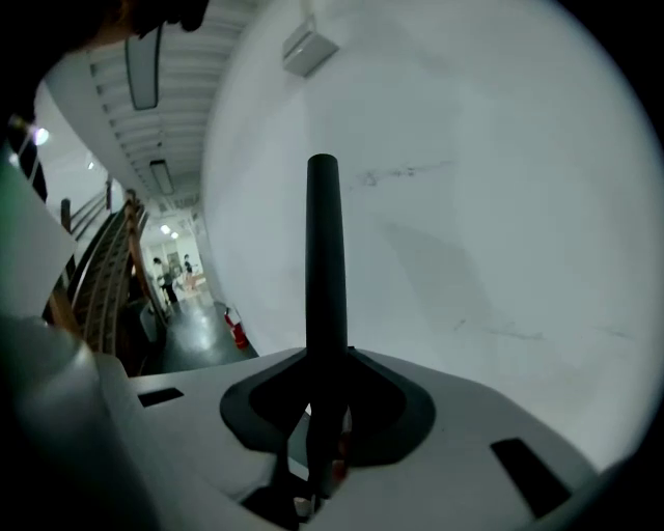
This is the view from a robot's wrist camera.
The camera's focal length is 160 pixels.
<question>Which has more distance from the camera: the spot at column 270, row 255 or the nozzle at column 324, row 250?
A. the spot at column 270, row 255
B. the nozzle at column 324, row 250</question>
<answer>A</answer>
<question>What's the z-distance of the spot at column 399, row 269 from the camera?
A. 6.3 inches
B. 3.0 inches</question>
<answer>A</answer>
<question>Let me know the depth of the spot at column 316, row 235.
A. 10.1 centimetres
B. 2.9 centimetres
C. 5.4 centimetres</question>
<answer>A</answer>
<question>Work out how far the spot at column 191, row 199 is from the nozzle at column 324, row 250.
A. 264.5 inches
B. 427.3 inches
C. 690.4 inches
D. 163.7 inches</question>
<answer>D</answer>
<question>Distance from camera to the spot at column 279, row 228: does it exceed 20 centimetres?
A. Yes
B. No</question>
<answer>A</answer>
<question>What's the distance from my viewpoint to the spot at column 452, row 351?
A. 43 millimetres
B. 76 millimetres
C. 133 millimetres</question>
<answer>C</answer>
